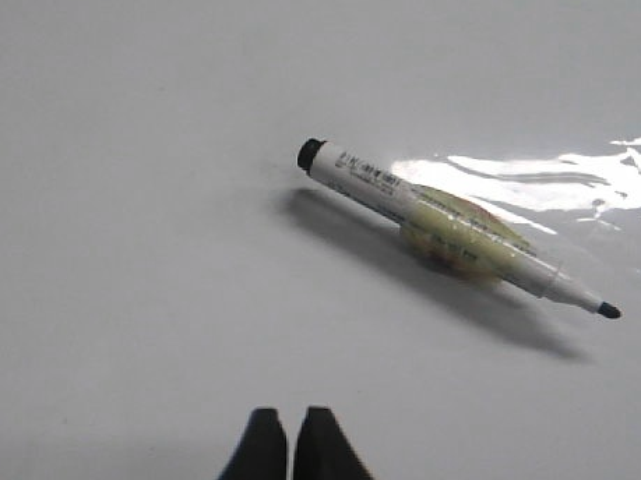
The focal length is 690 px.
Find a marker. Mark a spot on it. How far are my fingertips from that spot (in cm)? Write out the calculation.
Where the fingertips would meet: pixel (289, 457), depth ≈ 11.6 cm
Marker: pixel (444, 225), depth ≈ 25.4 cm
Ahead = object depth − fingertip depth = 25.4 − 11.6 = 13.8 cm
Right of the fingertips ≈ 5.7 cm
Down from the fingertips ≈ -4.7 cm
Straight-line distance = √(ahead² + right² + down²) = √(13.8² + 5.7² + (-4.7)²) = 15.7 cm
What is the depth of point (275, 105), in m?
0.31
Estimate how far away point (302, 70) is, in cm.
31.3
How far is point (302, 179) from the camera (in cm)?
29.2
